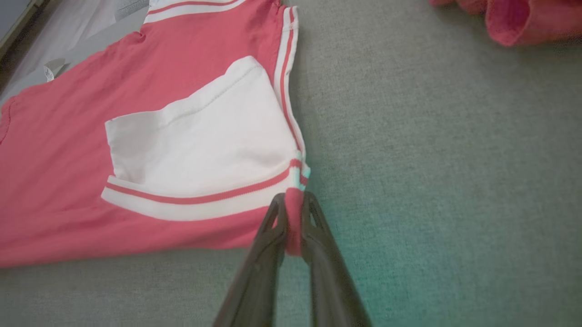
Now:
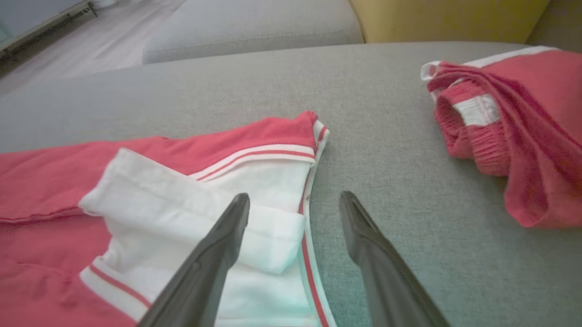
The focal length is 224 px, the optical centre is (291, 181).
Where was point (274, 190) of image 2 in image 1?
[253, 82]
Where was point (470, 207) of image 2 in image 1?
[457, 52]
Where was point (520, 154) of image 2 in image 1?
out of view
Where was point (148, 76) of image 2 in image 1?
[120, 27]
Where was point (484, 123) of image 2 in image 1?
out of view
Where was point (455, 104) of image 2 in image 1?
out of view
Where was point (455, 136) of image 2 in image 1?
out of view
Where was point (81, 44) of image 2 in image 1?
[58, 33]
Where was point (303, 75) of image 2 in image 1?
out of view
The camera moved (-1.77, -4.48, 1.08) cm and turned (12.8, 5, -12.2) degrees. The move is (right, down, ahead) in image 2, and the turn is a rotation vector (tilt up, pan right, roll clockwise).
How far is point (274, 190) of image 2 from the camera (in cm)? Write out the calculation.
In image 1: (253, 82)
Lens distortion: small
Without the rotation = (253, 82) rotated by (-12.8, -5, 12.2) degrees = (252, 129)
Parallax in y = 129 - 190 = -61 px
Pixels from centre = 129 - 181 = -52 px
Depth = (focal length * move down - pixels from centre * move ahead) / parallax = (224 * (-4.48) - (-52) * 1.08) / (-61) = (-1003.52 - (-56.16)) / (-61) = -947.36 / (-61) = 15.5 cm
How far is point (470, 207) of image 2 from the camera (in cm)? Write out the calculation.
In image 1: (457, 52)
Lens distortion: small
Without the rotation = (457, 52) rotated by (-12.8, -5, 12.2) degrees = (433, 147)
Parallax in y = 147 - 207 = -60 px
Pixels from centre = 147 - 181 = -34 px
Depth = (focal length * move down - pixels from centre * move ahead) / parallax = (224 * (-4.48) - (-34) * 1.08) / (-60) = (-1003.52 - (-36.72)) / (-60) = -966.8 / (-60) = 16.1 cm
